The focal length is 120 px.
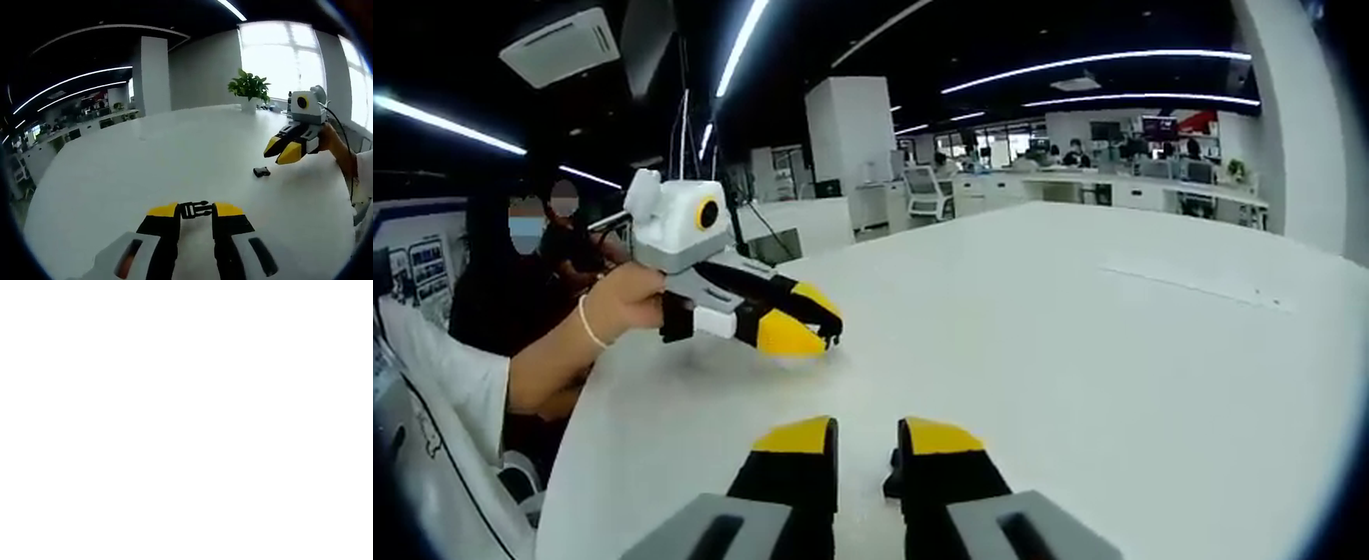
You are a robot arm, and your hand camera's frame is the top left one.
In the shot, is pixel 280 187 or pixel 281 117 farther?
pixel 281 117

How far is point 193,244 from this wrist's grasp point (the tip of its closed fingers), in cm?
5.4

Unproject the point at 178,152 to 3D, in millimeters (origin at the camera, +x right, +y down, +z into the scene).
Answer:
(-33, 13, 290)

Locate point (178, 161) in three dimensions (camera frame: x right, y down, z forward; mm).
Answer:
(-28, 29, 252)

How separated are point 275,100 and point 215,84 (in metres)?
1.37

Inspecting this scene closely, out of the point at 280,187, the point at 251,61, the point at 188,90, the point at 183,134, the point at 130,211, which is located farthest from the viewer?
the point at 188,90

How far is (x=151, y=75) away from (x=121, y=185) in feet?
9.55

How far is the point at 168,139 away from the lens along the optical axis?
383mm

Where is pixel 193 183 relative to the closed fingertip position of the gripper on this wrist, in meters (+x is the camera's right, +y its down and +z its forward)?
(0.004, 0.006, 0.061)

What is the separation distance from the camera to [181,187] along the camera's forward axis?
179mm

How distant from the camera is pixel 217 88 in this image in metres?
2.52

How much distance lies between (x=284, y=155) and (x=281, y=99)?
91.94 inches

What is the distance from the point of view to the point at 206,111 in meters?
0.89

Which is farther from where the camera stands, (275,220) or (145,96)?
(145,96)

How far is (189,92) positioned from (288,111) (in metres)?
2.68

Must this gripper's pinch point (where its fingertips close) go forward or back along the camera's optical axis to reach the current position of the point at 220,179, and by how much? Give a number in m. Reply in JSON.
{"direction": "forward", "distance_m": 0.065}

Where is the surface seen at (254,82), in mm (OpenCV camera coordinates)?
(501, -519, 807)

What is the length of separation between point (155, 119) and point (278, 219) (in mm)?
728

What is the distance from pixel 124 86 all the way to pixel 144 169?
5.83 meters

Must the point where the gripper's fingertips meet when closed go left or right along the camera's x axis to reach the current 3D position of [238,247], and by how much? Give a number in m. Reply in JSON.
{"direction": "right", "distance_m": 0.025}

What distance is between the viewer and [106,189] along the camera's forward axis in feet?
0.53

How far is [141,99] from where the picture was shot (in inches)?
98.69

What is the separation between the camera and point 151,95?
2.56 metres

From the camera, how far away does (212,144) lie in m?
0.32

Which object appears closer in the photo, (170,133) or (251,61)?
(170,133)

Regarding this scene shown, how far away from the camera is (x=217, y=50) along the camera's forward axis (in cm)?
209.8

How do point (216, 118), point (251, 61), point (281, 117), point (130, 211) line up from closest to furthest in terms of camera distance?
point (130, 211) < point (216, 118) < point (281, 117) < point (251, 61)
